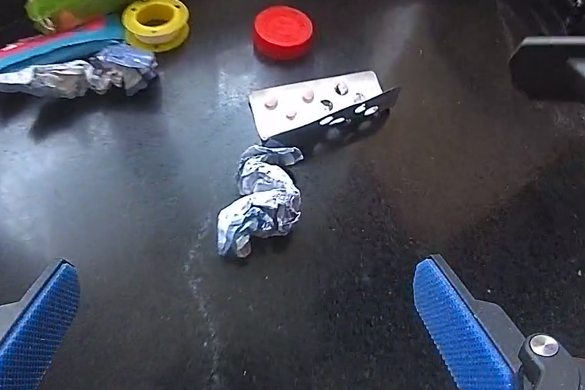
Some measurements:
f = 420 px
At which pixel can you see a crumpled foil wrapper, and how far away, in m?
260,203, 0.24 m
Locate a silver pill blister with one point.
319,112
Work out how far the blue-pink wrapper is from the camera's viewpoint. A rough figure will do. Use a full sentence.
As far as I can tell, the blue-pink wrapper is 0.30 m from the camera.
